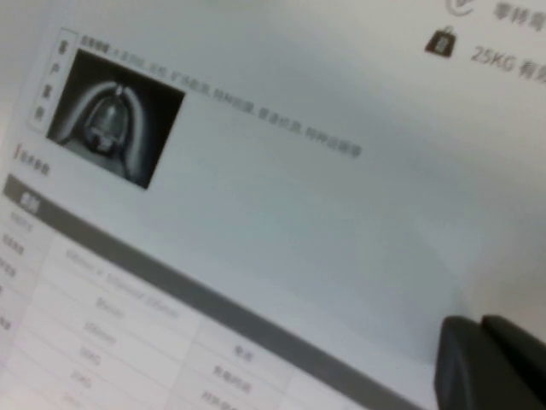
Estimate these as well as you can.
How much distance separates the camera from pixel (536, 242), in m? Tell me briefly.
0.116 metres.
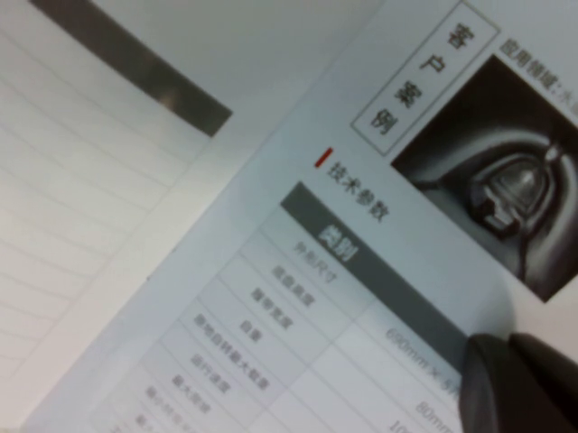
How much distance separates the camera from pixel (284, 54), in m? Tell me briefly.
0.129 metres.
